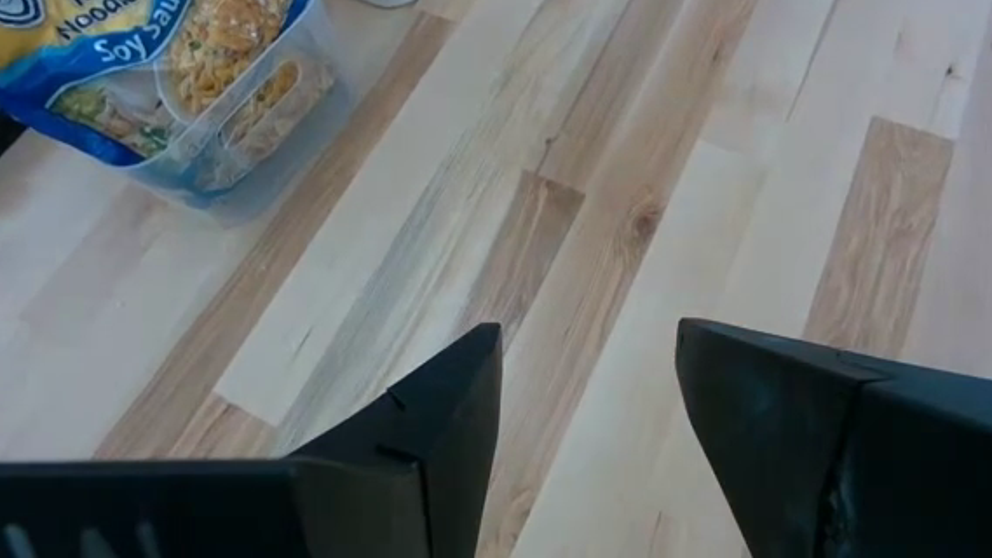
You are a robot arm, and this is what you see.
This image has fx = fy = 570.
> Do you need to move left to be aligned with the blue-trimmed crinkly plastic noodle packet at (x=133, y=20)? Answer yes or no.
Yes
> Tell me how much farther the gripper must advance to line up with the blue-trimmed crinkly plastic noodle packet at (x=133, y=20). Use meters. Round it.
0.16 m
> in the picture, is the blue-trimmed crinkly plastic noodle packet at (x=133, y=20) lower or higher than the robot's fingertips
Higher
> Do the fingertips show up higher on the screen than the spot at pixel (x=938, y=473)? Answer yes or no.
Yes
